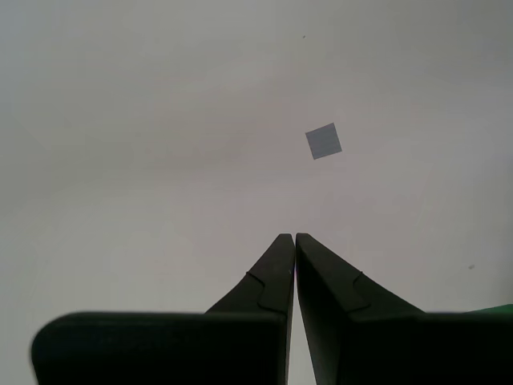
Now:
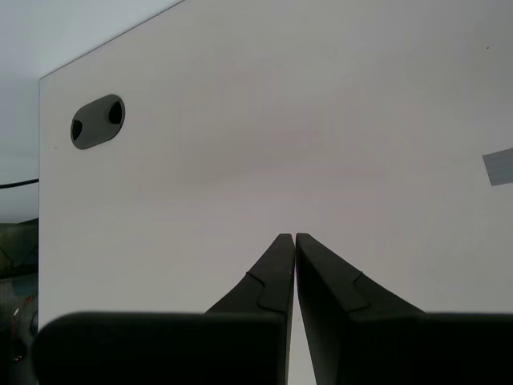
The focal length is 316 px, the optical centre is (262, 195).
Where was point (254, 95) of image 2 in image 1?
[101, 84]
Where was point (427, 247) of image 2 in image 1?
[267, 219]
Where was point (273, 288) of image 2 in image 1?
on the gripper
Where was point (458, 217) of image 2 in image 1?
[289, 189]
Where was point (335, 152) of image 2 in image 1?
[183, 138]
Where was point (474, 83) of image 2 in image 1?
[294, 68]
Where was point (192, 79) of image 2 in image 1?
[33, 68]
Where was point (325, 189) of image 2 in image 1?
[176, 175]
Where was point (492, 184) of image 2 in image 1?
[313, 157]
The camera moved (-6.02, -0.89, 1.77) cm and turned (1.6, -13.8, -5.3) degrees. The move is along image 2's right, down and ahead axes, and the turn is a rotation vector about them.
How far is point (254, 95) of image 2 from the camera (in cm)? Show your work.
In image 1: (101, 84)
Lens distortion: small
Without the rotation = (101, 84) rotated by (-1.6, 13.8, 5.3) degrees = (198, 93)
Disparity in x = 198 - 254 = -56 px
Pixels from centre = 198 - 262 = -64 px
Depth = (focal length * move right - pixels from centre * move ahead) / disparity = (316 * (-6.02) - (-64) * 1.77) / (-56) = (-1902.32 - (-113.28)) / (-56) = -1789.04 / (-56) = 31.9 cm
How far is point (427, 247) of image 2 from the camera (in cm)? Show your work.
In image 1: (267, 219)
Lens distortion: small
Without the rotation = (267, 219) rotated by (-1.6, 13.8, 5.3) degrees = (342, 233)
Disparity in x = 342 - 427 = -85 px
Pixels from centre = 342 - 262 = 80 px
Depth = (focal length * move right - pixels from centre * move ahead) / disparity = (316 * (-6.02) - 80 * 1.77) / (-85) = (-1902.32 - 141.6) / (-85) = -2043.92 / (-85) = 24.0 cm
